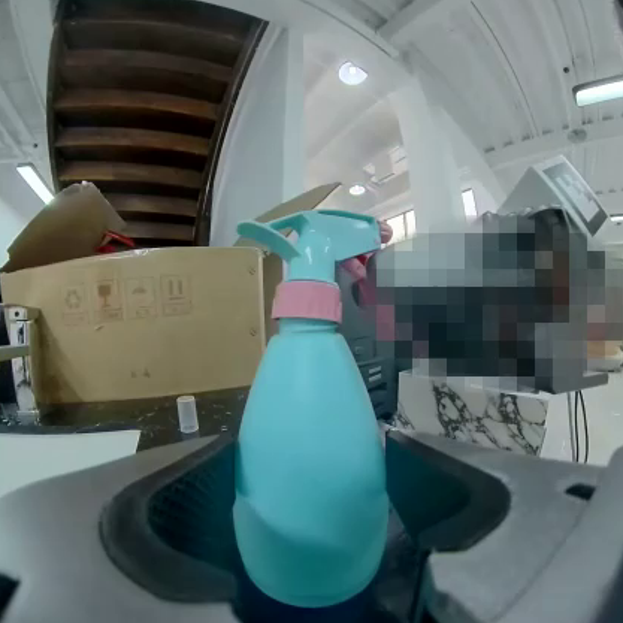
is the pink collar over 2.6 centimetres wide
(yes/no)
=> no
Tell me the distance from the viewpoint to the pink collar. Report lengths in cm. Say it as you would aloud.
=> eight centimetres
